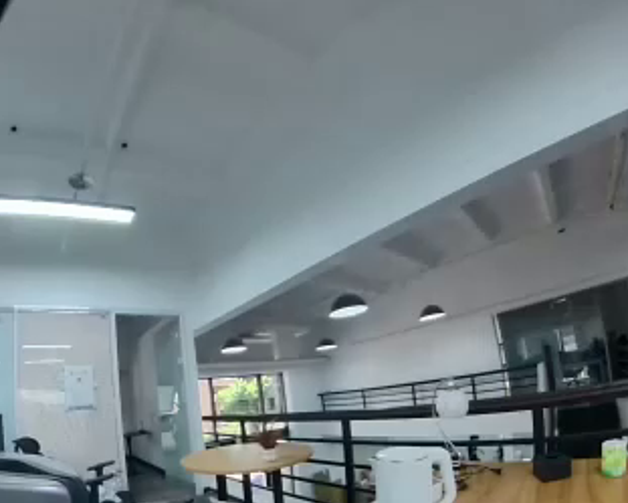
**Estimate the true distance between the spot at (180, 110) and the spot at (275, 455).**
3.08m

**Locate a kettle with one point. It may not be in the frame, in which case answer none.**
(406, 497)

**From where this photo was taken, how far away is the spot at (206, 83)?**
2.64m

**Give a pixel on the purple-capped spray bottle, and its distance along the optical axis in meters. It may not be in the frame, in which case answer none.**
none

